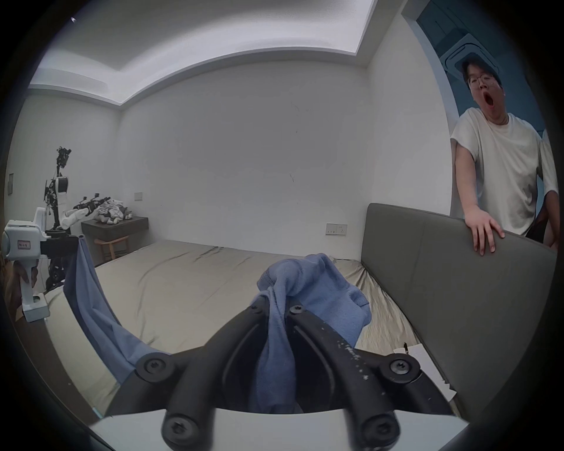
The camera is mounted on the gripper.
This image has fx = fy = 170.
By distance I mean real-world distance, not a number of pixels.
Let me check the distance from the spot at <408, 343> to the spot at <269, 146>.
Answer:
151.3 cm
Which is at less depth: the spot at <408, 343> or the spot at <358, 133>?
Answer:
the spot at <408, 343>
In the actual world, the spot at <153, 187> is how far from the spot at <416, 247>?
Answer:
224.0 cm
which is nearer, the spot at <269, 146> or the spot at <416, 247>
Answer:
the spot at <416, 247>
what depth is the spot at <153, 187> at
Answer:
144.0 cm
